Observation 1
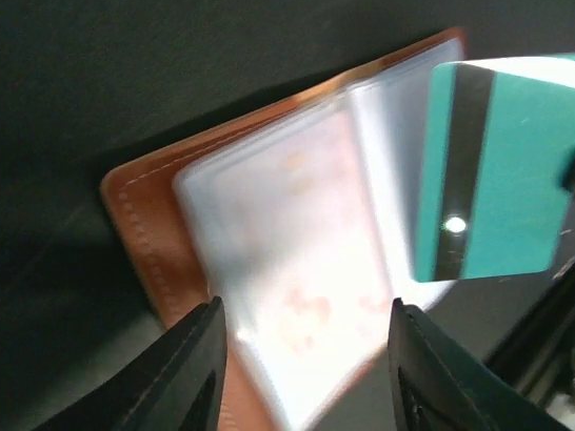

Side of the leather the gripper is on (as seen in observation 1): right
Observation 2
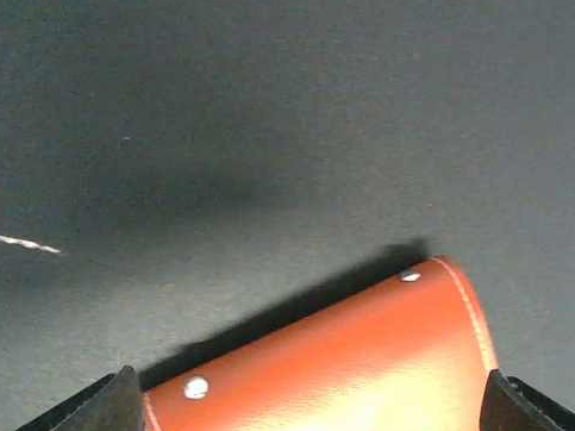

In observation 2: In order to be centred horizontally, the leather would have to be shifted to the left.
